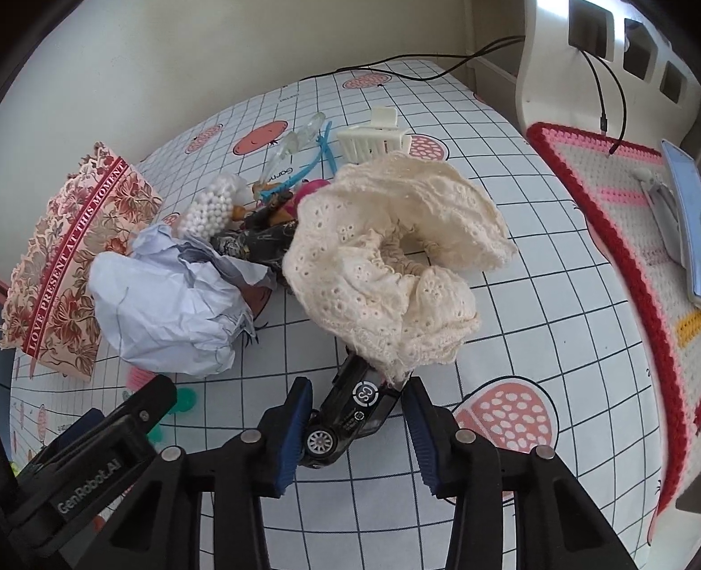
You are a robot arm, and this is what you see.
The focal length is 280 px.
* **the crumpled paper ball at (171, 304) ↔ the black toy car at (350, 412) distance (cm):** 8.7
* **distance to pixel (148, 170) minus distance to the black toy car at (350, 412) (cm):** 27.0
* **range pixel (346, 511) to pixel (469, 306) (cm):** 11.2
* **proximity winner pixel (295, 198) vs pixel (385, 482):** pixel (385, 482)
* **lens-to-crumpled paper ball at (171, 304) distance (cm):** 9.9
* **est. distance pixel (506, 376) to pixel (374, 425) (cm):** 7.0
